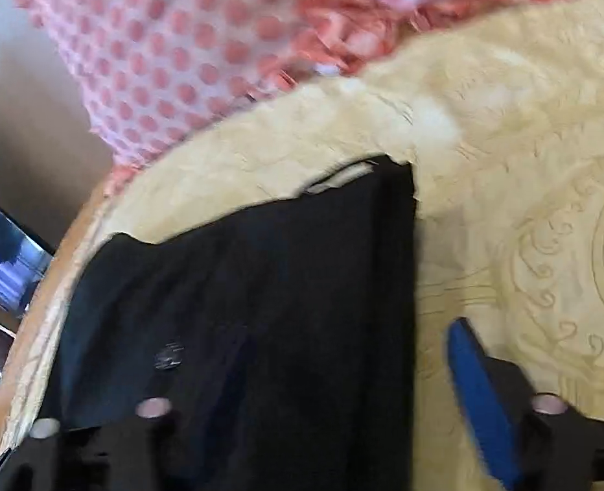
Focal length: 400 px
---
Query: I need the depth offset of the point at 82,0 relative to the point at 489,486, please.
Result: ~11.7 in
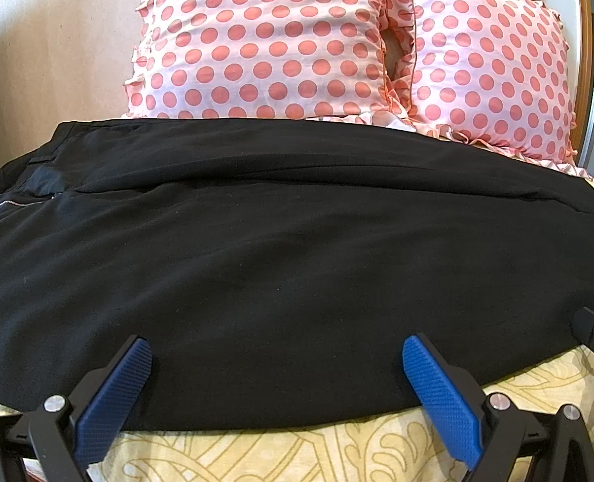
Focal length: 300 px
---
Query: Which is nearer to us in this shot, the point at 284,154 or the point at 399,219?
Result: the point at 399,219
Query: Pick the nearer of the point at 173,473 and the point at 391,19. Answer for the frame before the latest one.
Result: the point at 173,473
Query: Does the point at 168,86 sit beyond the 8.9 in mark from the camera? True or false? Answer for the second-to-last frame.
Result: true
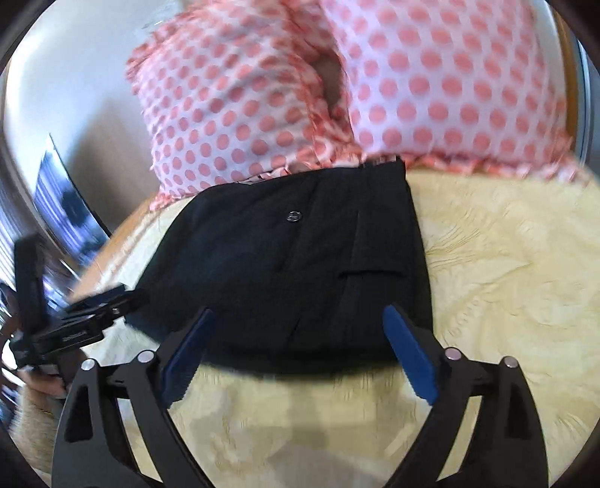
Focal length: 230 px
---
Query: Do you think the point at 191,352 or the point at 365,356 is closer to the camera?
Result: the point at 191,352
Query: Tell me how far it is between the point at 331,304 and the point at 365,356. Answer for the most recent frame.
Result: ~1.6 in
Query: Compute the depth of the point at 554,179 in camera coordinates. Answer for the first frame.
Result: ~5.3 in
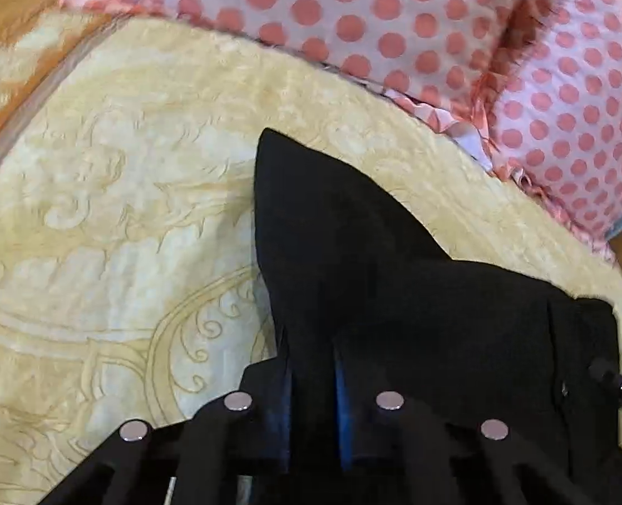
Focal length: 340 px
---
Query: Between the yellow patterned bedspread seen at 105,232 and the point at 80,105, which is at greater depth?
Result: the point at 80,105
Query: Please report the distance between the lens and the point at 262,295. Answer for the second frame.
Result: ~5.1 in
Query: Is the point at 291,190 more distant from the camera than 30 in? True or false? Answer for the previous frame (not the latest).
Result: false
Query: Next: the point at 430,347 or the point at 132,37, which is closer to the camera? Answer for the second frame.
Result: the point at 430,347
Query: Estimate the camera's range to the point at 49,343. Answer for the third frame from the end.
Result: ~3.6 in
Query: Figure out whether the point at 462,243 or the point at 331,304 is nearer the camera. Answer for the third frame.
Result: the point at 331,304
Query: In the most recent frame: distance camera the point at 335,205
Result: ~6.2 in
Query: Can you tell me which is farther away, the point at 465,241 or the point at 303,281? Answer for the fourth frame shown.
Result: the point at 465,241
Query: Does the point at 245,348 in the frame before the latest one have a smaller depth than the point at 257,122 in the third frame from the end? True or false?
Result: true
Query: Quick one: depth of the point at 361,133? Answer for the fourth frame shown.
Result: ~9.9 in
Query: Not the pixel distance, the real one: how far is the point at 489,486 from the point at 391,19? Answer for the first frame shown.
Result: ~12.9 in
